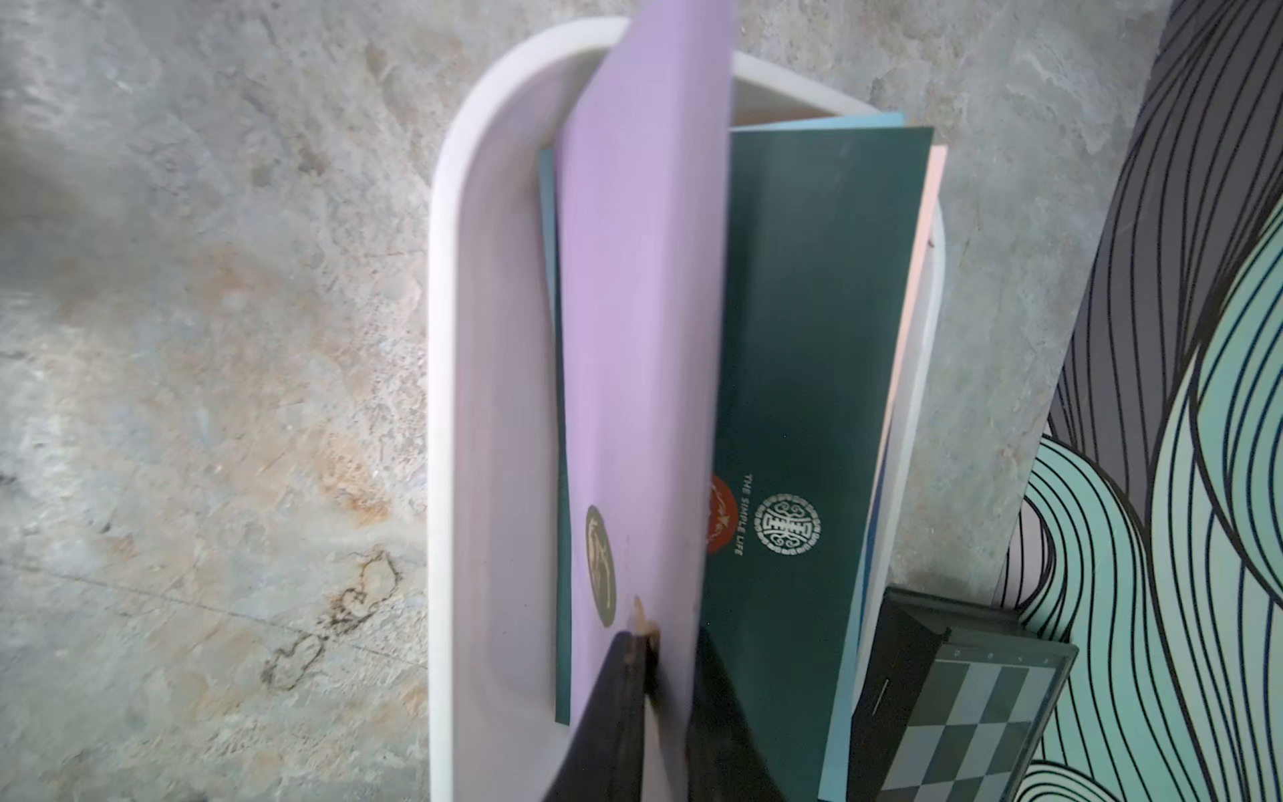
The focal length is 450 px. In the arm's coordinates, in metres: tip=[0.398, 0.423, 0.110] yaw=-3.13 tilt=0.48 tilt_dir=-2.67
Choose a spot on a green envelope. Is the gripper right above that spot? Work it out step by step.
Green envelope: pixel (826, 190)
Going straight down, the gripper lands at: (606, 563)
Gap right in the image ≈ 0.043 m
Gap up in the image ≈ 0.089 m
Image right, in the arm's axes = (cos(yaw), sin(yaw)) = (cos(-3.13), sin(-3.13)) = (-1.000, -0.012)
Image up, in the arm's axes = (-sin(yaw), cos(yaw)) = (0.012, -1.000)
Move = gap right × image right + gap up × image up = 0.043 × (-1.000, -0.012) + 0.089 × (0.012, -1.000) = (-0.042, -0.090) m
New position = tip + move = (0.398, 0.423) + (-0.042, -0.090) = (0.356, 0.333) m
Length of the move = √((-0.042)² + (-0.090)²) = 0.099 m
Lined up (within 0.02 m)? 0.099 ≥ 0.02, so no
